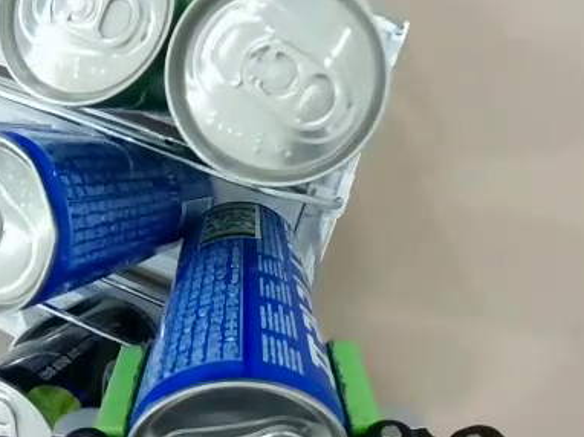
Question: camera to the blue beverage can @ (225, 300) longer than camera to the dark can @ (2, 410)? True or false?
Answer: False

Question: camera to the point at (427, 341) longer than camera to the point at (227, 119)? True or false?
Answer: True

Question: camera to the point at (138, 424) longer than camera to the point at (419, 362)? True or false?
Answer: False

